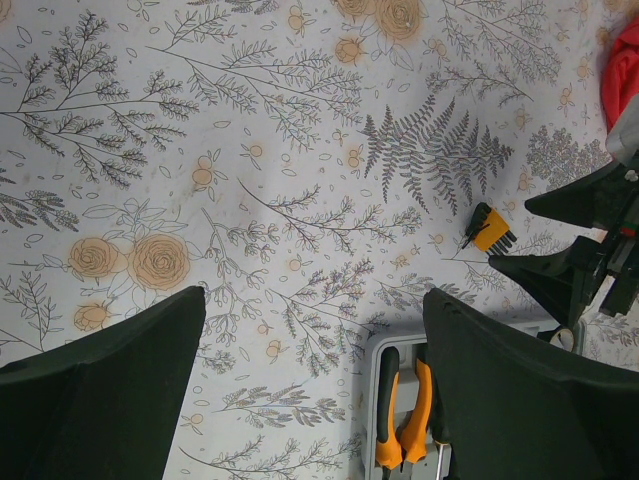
From the pliers at (393, 452), the jaws are off to the left as seen in the photo.
Carrying the pliers at (393, 452) to the floral cloth at (292, 157) means a horizontal move to the left in the frame.
In image terms, the vertical direction the pliers at (393, 452) must move to reach the floral cloth at (292, 157) is up.
